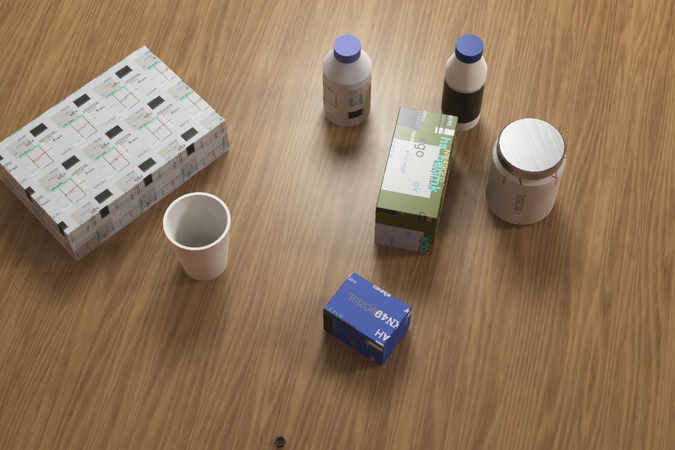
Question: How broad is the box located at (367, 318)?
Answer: Something like 0.08 metres.

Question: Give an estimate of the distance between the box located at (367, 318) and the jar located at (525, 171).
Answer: Straight line: 0.22 metres.

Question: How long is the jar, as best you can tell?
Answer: around 0.12 metres

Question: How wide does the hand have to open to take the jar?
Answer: Best guess: 0.07 metres.

